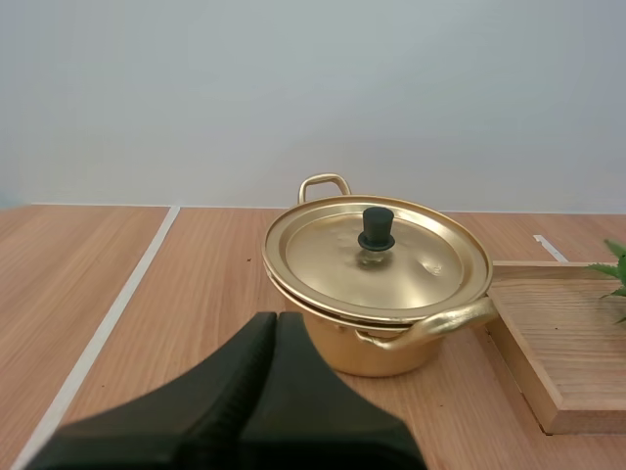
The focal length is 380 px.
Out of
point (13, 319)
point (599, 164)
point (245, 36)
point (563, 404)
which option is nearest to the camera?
point (563, 404)

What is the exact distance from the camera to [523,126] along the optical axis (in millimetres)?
453

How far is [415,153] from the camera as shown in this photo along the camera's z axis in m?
0.466

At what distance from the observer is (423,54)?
1.341 ft

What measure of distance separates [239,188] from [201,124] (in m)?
0.089

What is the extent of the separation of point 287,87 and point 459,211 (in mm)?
273

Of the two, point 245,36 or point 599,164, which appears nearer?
point 245,36

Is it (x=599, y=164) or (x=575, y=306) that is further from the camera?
(x=599, y=164)

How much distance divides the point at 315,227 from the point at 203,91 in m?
0.219

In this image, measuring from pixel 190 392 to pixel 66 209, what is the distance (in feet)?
1.655

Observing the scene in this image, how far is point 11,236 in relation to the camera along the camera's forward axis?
1.372ft

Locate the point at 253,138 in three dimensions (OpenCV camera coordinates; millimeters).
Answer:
(-75, -106, 449)

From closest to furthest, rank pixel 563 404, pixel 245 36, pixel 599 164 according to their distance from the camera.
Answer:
pixel 563 404 < pixel 245 36 < pixel 599 164

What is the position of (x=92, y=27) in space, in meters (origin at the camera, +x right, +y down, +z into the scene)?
(-0.229, -0.204, 0.383)

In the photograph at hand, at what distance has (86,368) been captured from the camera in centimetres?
27.2

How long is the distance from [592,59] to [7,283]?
2.097ft

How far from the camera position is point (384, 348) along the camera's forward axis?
0.227 meters

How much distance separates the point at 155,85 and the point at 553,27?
1.412 feet

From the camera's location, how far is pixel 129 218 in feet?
1.516

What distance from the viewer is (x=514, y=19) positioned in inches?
15.51

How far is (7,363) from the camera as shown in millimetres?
274

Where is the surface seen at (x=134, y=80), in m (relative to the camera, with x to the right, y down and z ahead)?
(-0.199, -0.161, 0.411)

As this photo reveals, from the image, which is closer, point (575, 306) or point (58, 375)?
point (58, 375)
